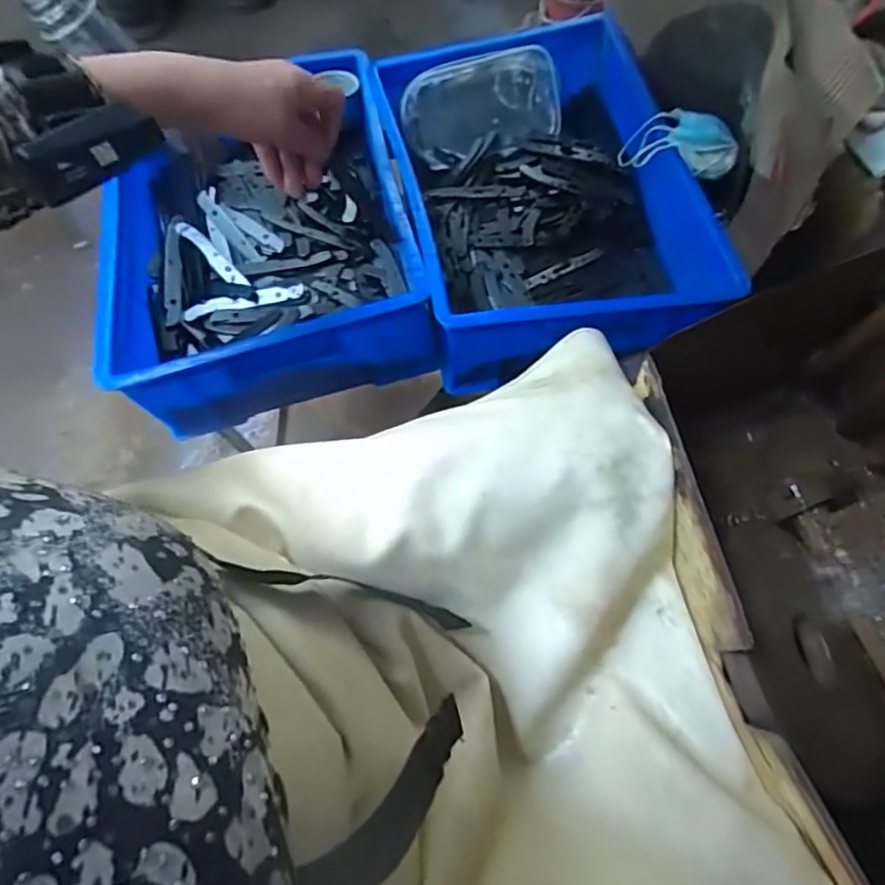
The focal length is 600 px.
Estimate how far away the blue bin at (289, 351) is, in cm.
66.8
